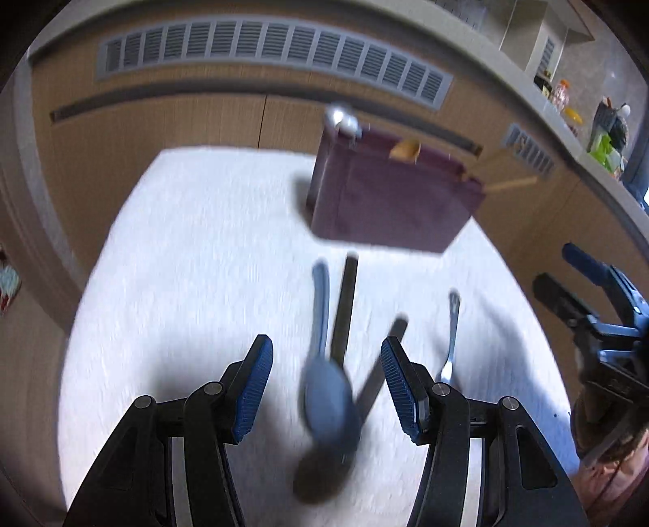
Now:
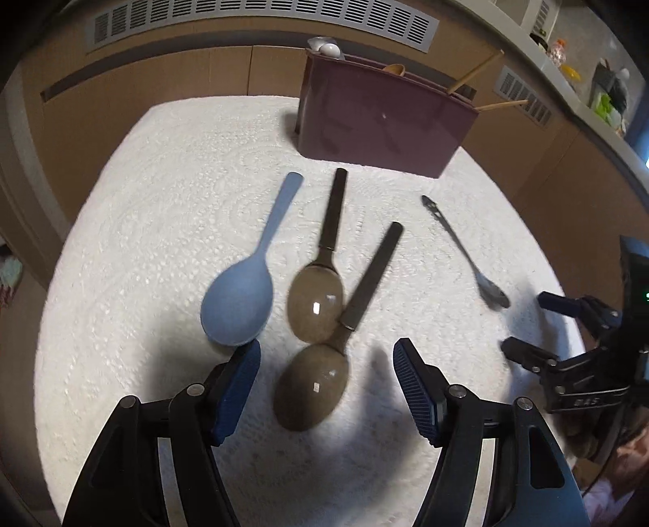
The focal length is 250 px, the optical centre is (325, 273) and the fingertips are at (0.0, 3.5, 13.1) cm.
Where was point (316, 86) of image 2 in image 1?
[332, 168]
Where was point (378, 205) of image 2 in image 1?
[386, 295]
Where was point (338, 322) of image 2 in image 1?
[347, 416]
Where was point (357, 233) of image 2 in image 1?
[366, 329]
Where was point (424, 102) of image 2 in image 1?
[436, 189]
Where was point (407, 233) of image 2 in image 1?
[411, 324]
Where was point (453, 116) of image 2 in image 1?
[462, 200]
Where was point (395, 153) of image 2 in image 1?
[404, 229]
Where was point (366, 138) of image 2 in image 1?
[378, 221]
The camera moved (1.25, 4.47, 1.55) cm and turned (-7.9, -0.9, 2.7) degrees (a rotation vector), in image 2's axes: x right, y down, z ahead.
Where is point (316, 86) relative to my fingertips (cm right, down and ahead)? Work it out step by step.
Same point in image 1: (332, 168)
Lens distortion: too large to triangulate
Depth by eye ~ 16.1 cm
Right of the camera ~ -0.7 cm
Down from the camera ~ -15.3 cm
From the fingertips = (right, down, depth) - fingertips = (-0.7, -15.3, 16.1) - (0.0, 3.5, 13.1) = (-0.7, -18.8, 3.0) cm
If I closed now, would that point be between the fingertips? no
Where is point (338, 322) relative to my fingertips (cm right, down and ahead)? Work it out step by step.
Same point in image 1: (347, 416)
Lens distortion: too large to triangulate
Depth by eye ~ 13.6 cm
Right of the camera = (x - centre x) * depth / focal length = (338 - 325) * 13.6 / 250 = 0.7 cm
Down from the camera = (y - centre y) * depth / focal length = (322 - 273) * 13.6 / 250 = 2.7 cm
From the fingertips = (right, down, depth) - fingertips = (0.7, 2.7, 13.6) - (0.0, 3.5, 13.1) = (0.7, -0.8, 0.5) cm
If I closed now, would that point be between the fingertips? maybe
